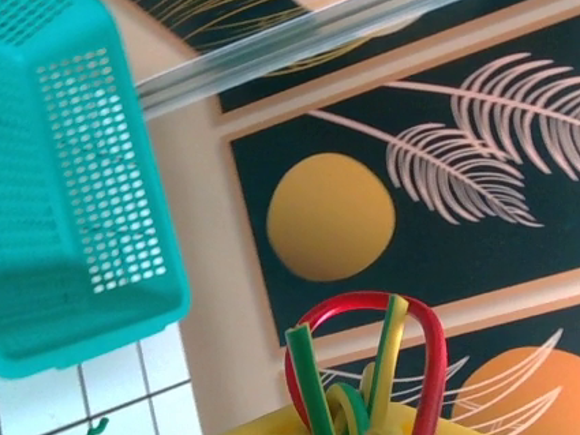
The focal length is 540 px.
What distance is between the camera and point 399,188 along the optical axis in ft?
2.356

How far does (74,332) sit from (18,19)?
318 millimetres

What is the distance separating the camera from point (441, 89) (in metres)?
0.710

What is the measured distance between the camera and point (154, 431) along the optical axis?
62.8 cm

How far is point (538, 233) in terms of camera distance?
25.57 inches

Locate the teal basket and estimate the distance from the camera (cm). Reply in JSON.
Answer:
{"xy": [33, 173], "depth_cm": 57.3}

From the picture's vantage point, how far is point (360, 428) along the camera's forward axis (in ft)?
0.232

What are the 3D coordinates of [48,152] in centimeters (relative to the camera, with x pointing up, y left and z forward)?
(6.9, 25.4, 59.8)

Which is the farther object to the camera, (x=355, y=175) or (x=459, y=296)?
(x=355, y=175)

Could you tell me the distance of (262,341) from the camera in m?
0.763

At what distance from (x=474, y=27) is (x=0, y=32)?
0.551m

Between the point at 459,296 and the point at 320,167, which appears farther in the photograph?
the point at 320,167

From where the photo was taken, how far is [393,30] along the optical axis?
2.427 feet

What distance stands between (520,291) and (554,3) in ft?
1.222

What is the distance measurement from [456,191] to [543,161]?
11.5cm

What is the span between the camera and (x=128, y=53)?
74.7cm

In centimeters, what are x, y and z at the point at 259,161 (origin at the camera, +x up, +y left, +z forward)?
(8.1, 4.2, 79.3)
